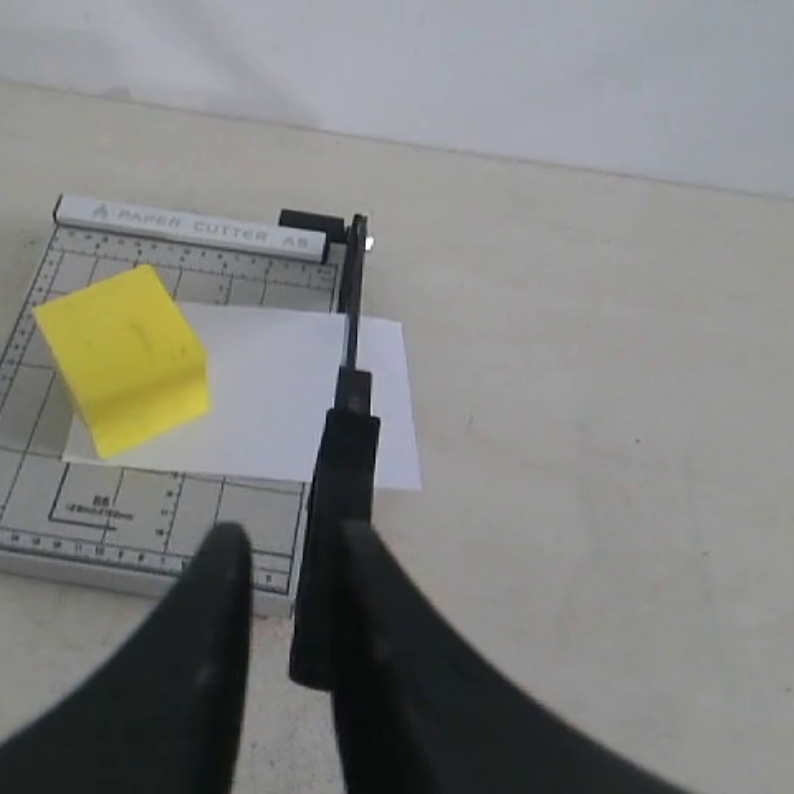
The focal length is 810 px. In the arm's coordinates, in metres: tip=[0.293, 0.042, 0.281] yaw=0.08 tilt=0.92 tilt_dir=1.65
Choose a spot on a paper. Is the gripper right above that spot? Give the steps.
Paper: pixel (272, 356)
Where the gripper would land: (274, 780)
Offset right in the picture ~ -0.006 m
Offset up in the picture ~ 0.204 m
Picture right, in the arm's axes = (cos(yaw), sin(yaw)) = (cos(0.08), sin(0.08)) = (0.997, 0.080)
Picture up, in the arm's axes = (-sin(yaw), cos(yaw)) = (-0.080, 0.997)
Move = offset right * picture right + offset up * picture up = -0.006 * (0.997, 0.080) + 0.204 * (-0.080, 0.997) = (-0.022, 0.203) m
Target = tip + move = (0.293, 0.042) + (-0.022, 0.203) = (0.271, 0.245) m
Distance to move = sqrt((-0.022)**2 + 0.203**2) = 0.204 m
Lined up (within 0.02 m)? 0.204 >= 0.02, so no
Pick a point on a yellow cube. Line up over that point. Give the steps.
Yellow cube: pixel (128, 354)
Where the gripper would land: (274, 780)
Offset right in the picture ~ -0.072 m
Offset up in the picture ~ 0.165 m
Picture right, in the arm's axes = (cos(yaw), sin(yaw)) = (cos(0.08), sin(0.08)) = (0.997, 0.080)
Picture up, in the arm's axes = (-sin(yaw), cos(yaw)) = (-0.080, 0.997)
Move = offset right * picture right + offset up * picture up = -0.072 * (0.997, 0.080) + 0.165 * (-0.080, 0.997) = (-0.085, 0.159) m
Target = tip + move = (0.293, 0.042) + (-0.085, 0.159) = (0.208, 0.201) m
Distance to move = sqrt((-0.085)**2 + 0.159**2) = 0.180 m
Lined up before moving (within 0.02 m)? 0.180 >= 0.02, so no
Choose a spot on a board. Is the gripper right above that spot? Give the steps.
Board: pixel (22, 511)
Where the gripper would land: (274, 780)
Offset right in the picture ~ -0.124 m
Offset up in the picture ~ 0.111 m
Picture right, in the arm's axes = (cos(yaw), sin(yaw)) = (cos(0.08), sin(0.08)) = (0.997, 0.080)
Picture up, in the arm's axes = (-sin(yaw), cos(yaw)) = (-0.080, 0.997)
Move = offset right * picture right + offset up * picture up = -0.124 * (0.997, 0.080) + 0.111 * (-0.080, 0.997) = (-0.133, 0.101) m
Target = tip + move = (0.293, 0.042) + (-0.133, 0.101) = (0.160, 0.143) m
Distance to move = sqrt((-0.133)**2 + 0.101**2) = 0.167 m
Lined up (within 0.02 m)? 0.167 >= 0.02, so no
